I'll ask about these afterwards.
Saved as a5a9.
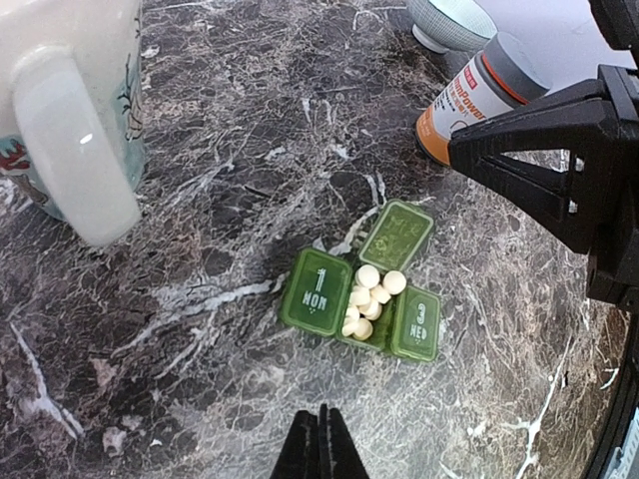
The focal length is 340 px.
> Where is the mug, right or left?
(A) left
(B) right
A
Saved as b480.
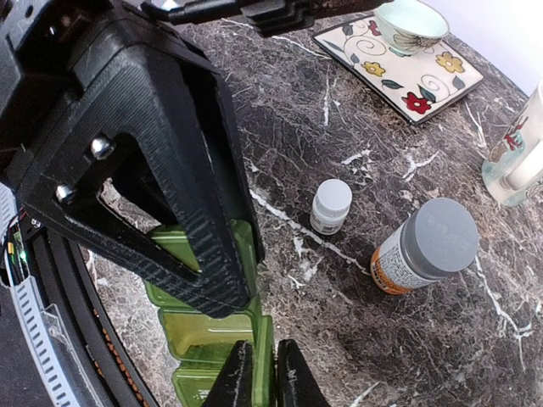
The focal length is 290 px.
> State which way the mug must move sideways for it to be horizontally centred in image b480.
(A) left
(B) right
A
